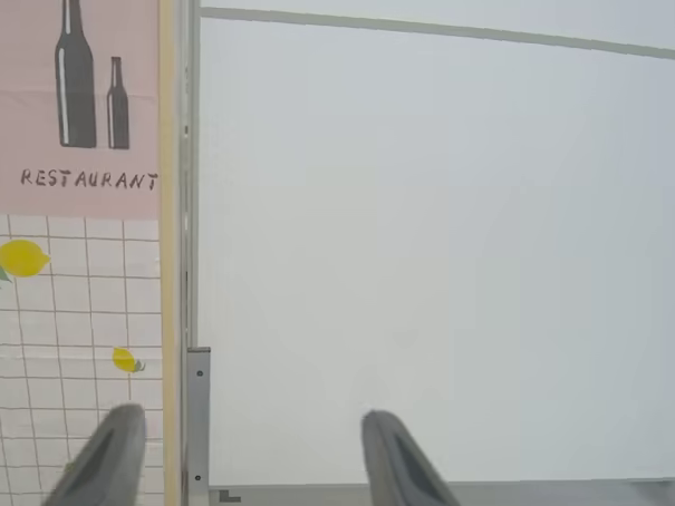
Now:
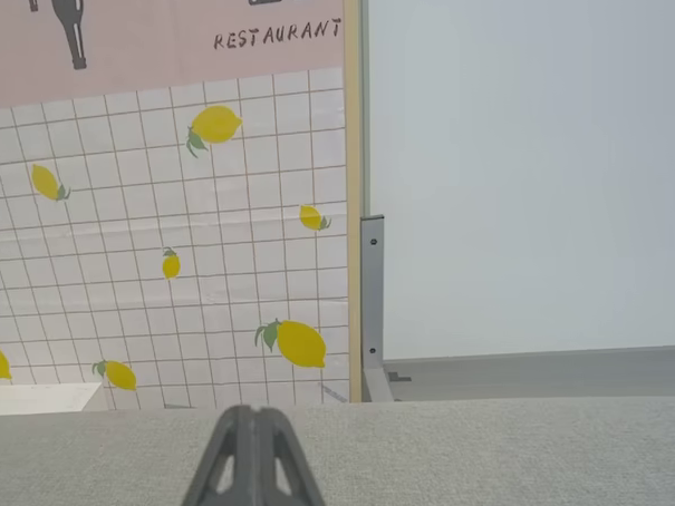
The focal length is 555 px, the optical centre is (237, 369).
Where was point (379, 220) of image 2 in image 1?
[206, 353]
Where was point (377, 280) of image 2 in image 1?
[202, 409]
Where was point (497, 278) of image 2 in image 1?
[316, 414]
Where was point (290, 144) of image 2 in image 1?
[102, 286]
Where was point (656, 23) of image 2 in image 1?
[458, 203]
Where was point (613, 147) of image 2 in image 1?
[419, 307]
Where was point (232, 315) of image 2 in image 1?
[37, 450]
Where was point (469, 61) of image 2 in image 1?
[291, 215]
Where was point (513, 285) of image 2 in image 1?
[331, 422]
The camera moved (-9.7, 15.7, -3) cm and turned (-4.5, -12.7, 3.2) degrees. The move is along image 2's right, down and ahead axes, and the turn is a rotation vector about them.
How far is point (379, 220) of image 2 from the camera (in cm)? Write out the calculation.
Same point in image 1: (206, 353)
Lens distortion: small
Without the rotation = (206, 353) rotated by (4.5, 12.7, -3.2) degrees = (328, 307)
Parallax in y = 307 - 220 = 87 px
Pixels from centre = 307 - 369 = -62 px
Depth = (focal length · move down - pixels from centre · move ahead) / parallax = (555 · 15.7 - (-62) · (-3)) / 87 = (8713.5 - 186) / 87 = 8527.5 / 87 = 98.0 cm
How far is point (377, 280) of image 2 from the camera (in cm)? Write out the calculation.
Same point in image 1: (202, 409)
Lens distortion: small
Without the rotation = (202, 409) rotated by (4.5, 12.7, -3.2) degrees = (327, 364)
Parallax in y = 364 - 280 = 84 px
Pixels from centre = 364 - 369 = -5 px
Depth = (focal length · move down - pixels from centre · move ahead) / parallax = (555 · 15.7 - (-5) · (-3)) / 84 = (8713.5 - 15) / 84 = 8698.5 / 84 = 103.6 cm
